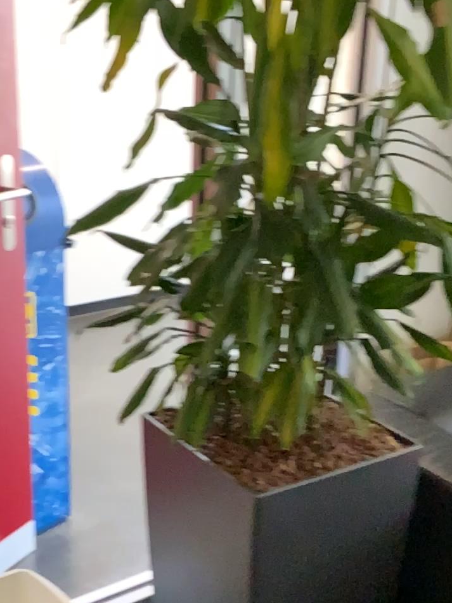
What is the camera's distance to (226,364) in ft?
5.28

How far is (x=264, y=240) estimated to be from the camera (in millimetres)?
1559

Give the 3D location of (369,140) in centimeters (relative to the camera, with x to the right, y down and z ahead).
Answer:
(25, -28, 178)

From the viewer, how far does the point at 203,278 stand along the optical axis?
1579mm

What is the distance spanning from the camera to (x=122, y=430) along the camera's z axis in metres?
3.48

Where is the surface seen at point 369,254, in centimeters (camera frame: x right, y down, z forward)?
(23, -7, 163)

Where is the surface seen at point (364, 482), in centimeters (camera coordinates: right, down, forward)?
(26, 33, 186)

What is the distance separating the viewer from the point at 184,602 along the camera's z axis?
1937mm

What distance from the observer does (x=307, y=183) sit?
1.61 metres

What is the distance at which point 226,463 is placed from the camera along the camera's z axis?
1794mm

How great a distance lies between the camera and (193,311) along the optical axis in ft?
5.29

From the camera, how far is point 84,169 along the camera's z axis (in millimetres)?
4576
